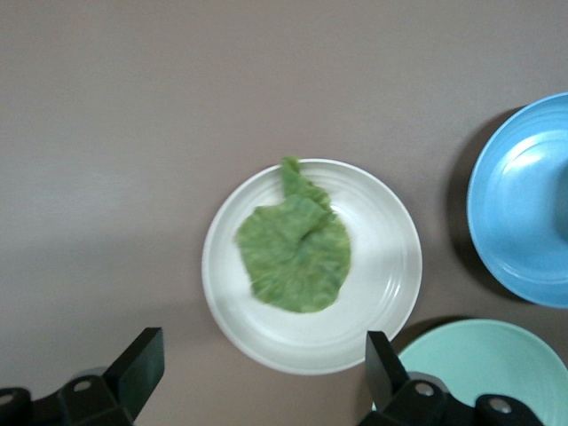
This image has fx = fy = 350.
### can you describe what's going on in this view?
a leafy green piece sits on a white plate in the middle of a plain greyish-brown surface. a blue dish and a pale green one are partly in view on the right, and the black gripper fingers poke in along the bottom.

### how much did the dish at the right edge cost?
i can't tell its price from a photo.

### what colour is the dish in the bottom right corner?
pale mint green

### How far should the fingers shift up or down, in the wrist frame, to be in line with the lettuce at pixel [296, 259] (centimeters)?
Offset is 0.9 cm up.

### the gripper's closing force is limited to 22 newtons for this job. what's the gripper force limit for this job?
the gripper force limit is 22 newtons.

